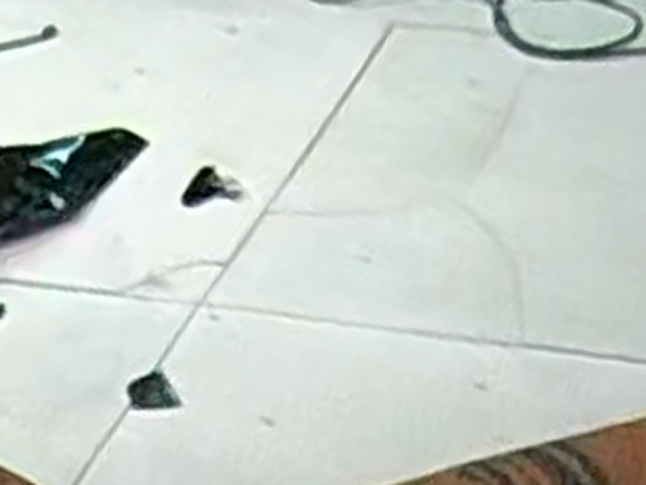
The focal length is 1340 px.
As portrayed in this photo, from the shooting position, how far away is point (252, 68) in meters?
1.745

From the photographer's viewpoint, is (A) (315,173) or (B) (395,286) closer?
(B) (395,286)

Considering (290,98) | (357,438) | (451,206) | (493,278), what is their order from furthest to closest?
(290,98)
(451,206)
(493,278)
(357,438)

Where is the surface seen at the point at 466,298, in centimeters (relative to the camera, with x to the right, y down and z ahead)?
(13.4, 5.2, 125.1)

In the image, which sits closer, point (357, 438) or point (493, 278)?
point (357, 438)

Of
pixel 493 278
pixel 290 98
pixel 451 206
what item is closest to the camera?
pixel 493 278

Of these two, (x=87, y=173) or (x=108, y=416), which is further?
(x=87, y=173)

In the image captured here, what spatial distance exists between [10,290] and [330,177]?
34.0cm

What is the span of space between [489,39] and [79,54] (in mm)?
534

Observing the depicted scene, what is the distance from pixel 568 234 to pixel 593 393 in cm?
22.1

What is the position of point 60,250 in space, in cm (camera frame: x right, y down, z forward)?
(-26.0, 0.6, 137.7)

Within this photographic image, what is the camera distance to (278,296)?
1286mm

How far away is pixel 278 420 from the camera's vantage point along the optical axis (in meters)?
1.157

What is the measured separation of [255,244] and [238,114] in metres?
0.353

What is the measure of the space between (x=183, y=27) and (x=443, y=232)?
59.5 centimetres

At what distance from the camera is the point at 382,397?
116.9 cm

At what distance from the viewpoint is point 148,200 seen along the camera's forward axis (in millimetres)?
1449

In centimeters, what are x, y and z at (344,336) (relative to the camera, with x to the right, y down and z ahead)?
(2.0, 8.4, 122.8)

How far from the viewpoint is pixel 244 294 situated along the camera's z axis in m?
1.294

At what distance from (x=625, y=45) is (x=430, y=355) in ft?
2.073

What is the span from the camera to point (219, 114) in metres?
1.669

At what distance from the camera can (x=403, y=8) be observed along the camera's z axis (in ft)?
5.809

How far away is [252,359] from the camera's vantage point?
3.987 feet
